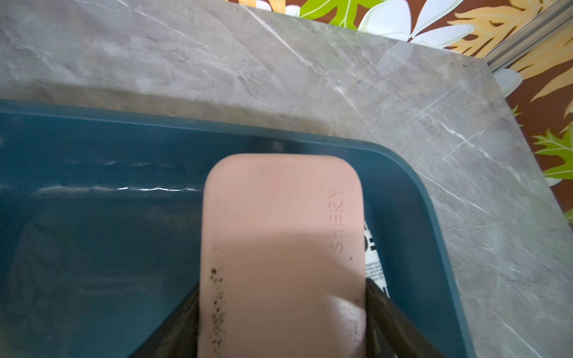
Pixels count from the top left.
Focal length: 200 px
Query: Point column 77, row 321 — depth?
Result: about 129mm
Query: Given point column 105, row 241 and point column 249, row 80, return the one closer to the camera.
Result: point column 105, row 241
Query: What distance is point column 257, row 60 from the camera at?
Result: about 246mm
Query: Which sits further from the lens, point column 407, row 105 or point column 413, row 335?
Result: point column 407, row 105
